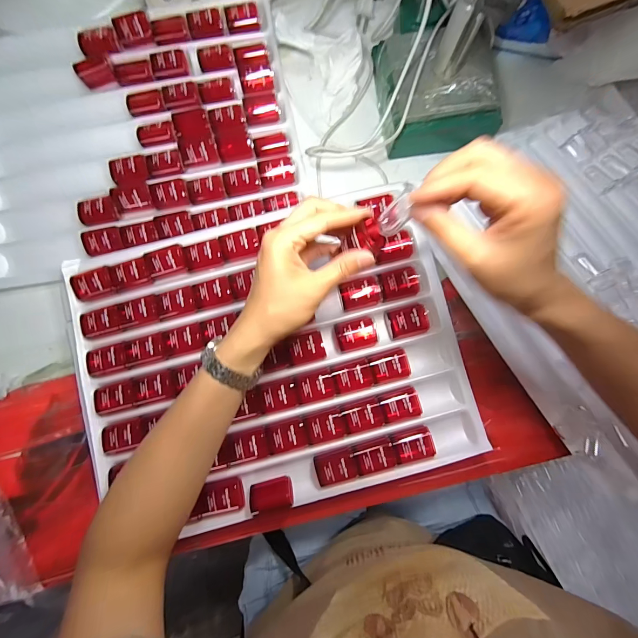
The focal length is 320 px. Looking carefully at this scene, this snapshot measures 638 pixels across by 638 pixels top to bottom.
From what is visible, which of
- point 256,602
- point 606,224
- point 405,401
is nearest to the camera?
point 405,401

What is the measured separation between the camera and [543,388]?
0.34 m

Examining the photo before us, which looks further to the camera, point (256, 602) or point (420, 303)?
point (256, 602)

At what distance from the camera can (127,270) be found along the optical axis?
34.6 cm

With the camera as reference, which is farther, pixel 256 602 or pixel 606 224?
pixel 256 602

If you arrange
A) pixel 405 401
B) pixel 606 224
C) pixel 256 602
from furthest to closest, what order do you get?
1. pixel 256 602
2. pixel 606 224
3. pixel 405 401

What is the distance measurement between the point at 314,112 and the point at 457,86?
0.553 feet

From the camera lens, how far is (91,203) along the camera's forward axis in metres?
0.38

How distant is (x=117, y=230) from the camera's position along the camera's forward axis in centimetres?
37.7

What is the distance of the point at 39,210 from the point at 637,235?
0.73 meters

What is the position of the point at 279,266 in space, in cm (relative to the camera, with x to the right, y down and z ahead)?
(-2.9, -3.8, 23.4)

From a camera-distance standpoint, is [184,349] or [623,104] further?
[623,104]

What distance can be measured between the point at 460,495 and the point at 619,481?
163 millimetres

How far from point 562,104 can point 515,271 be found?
0.36 metres

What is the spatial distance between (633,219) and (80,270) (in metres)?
0.62

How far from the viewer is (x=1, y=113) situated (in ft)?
1.36

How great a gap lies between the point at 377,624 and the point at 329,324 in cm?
25.0

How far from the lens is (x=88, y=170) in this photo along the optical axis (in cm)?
46.9

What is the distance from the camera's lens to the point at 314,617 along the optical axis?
10.52 inches

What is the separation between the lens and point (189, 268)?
1.163 feet

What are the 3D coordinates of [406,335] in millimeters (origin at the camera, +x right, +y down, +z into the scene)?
(91, 17, 338)

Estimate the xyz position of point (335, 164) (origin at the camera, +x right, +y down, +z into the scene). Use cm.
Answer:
(2.1, -19.5, 40.7)

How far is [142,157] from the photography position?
1.268 feet
